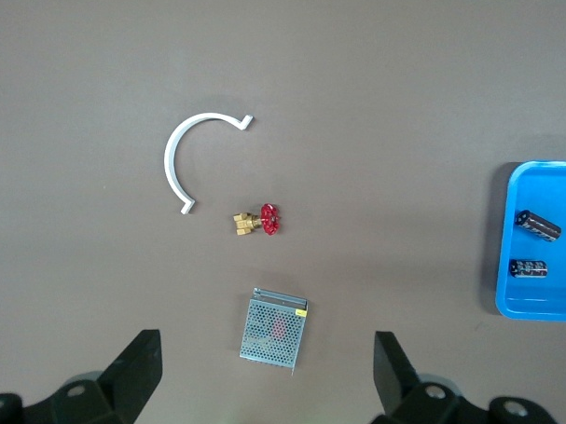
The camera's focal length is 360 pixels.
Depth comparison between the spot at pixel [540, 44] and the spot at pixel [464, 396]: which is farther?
the spot at pixel [464, 396]
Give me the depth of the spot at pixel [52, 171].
0.647 m
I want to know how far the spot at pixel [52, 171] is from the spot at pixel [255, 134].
0.371 m
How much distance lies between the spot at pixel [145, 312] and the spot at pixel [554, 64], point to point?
0.811 m
